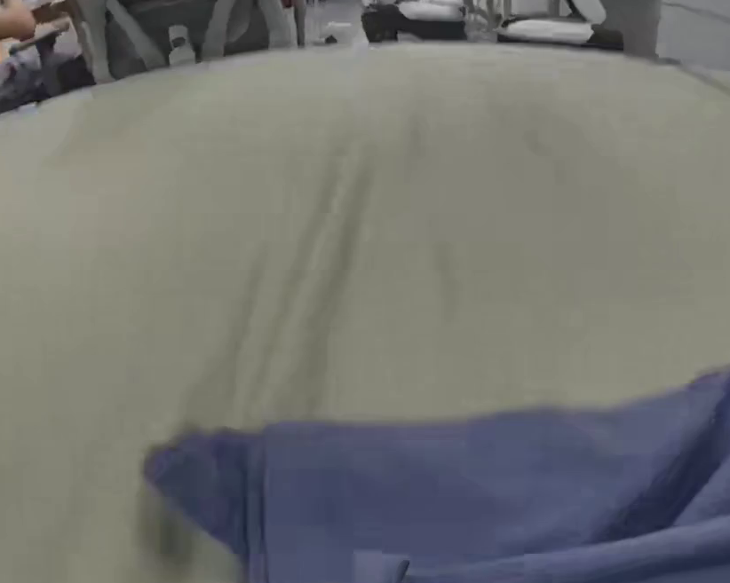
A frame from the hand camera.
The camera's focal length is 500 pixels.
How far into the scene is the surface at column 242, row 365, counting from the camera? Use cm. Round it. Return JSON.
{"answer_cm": 20}

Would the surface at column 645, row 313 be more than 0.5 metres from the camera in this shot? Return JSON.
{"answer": false}

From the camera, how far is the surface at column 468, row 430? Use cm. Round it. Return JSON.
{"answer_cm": 16}

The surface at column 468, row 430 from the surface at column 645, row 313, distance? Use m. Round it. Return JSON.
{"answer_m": 0.12}

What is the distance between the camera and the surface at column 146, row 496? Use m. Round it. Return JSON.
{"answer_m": 0.15}

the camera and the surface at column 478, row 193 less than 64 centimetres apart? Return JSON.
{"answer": true}

